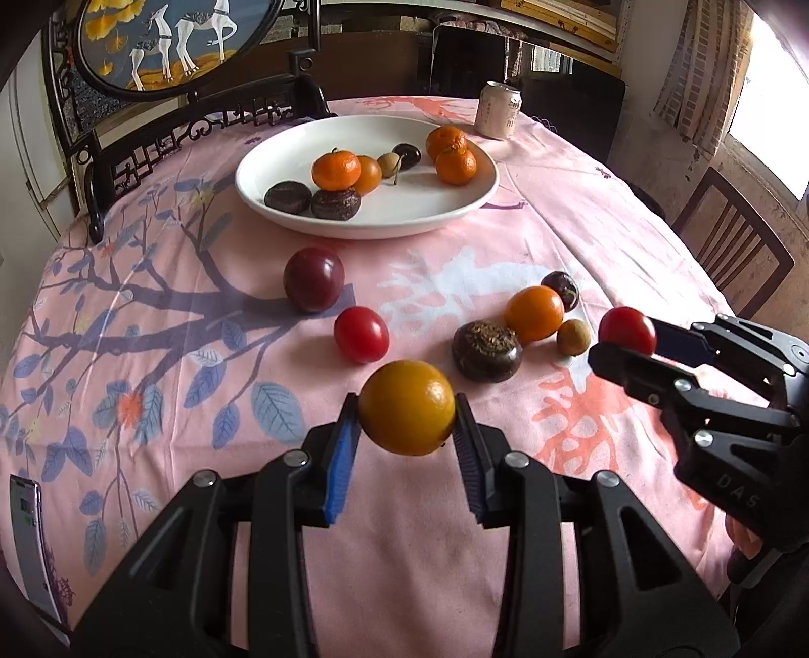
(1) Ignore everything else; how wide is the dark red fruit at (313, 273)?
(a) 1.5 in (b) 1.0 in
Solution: a
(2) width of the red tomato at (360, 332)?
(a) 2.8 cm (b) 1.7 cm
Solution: a
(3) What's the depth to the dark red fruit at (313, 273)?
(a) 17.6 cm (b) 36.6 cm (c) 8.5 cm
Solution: a
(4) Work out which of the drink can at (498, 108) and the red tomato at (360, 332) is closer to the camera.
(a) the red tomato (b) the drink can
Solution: a
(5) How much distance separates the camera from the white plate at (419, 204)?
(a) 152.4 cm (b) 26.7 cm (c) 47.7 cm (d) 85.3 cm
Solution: b
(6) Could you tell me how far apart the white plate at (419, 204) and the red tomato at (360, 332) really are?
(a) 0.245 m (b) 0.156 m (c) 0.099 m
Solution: b
